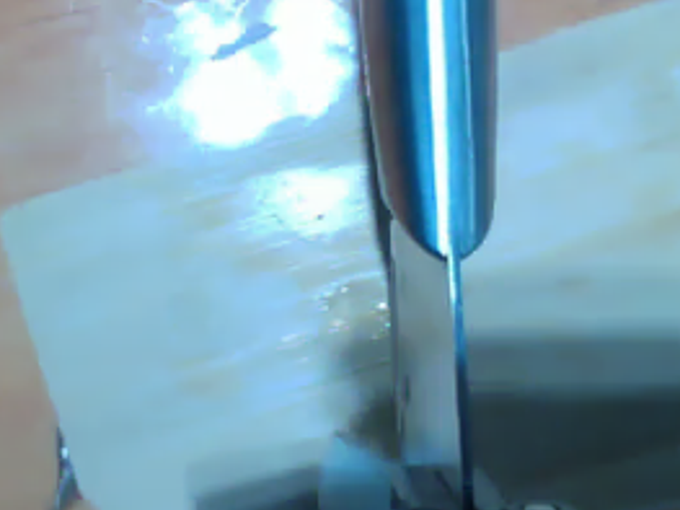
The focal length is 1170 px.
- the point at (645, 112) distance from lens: 31 centimetres
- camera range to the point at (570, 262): 31 centimetres
